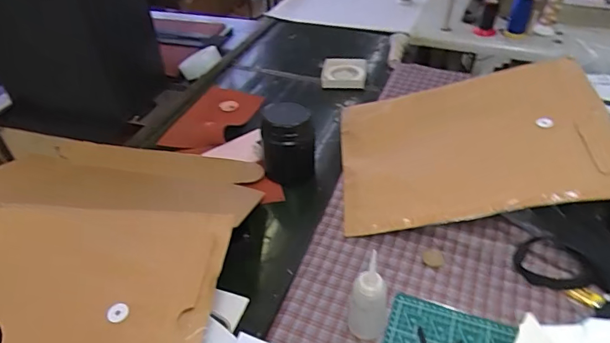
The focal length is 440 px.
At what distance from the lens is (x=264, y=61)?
55.62 inches

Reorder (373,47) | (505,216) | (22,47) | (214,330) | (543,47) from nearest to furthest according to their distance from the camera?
(214,330) → (505,216) → (22,47) → (543,47) → (373,47)

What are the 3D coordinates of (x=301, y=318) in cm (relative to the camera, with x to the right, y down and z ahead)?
(-0.5, 22.6, 67.2)

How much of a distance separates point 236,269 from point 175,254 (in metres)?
0.172

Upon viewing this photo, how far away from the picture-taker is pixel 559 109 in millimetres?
805

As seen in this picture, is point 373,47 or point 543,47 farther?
point 373,47

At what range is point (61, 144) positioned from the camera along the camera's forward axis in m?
1.310

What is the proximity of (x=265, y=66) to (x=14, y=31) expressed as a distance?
0.671 m

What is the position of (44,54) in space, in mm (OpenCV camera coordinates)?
(-693, -312, 1187)

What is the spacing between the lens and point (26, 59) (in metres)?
1.208

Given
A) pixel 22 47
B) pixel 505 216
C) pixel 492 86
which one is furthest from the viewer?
pixel 22 47

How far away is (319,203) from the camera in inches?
37.68

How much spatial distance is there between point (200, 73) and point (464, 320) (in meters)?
1.100

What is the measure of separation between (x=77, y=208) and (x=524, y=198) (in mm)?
727

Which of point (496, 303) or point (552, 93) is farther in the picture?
point (552, 93)

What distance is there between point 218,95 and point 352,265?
675 mm

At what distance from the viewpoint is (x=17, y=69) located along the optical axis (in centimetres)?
123.3

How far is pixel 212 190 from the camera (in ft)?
3.058

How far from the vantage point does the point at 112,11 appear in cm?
120.5

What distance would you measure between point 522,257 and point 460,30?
2.749 ft

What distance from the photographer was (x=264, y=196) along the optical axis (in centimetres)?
89.9

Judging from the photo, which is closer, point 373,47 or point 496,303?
point 496,303

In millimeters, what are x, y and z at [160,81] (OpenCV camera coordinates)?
(-447, -281, 1373)
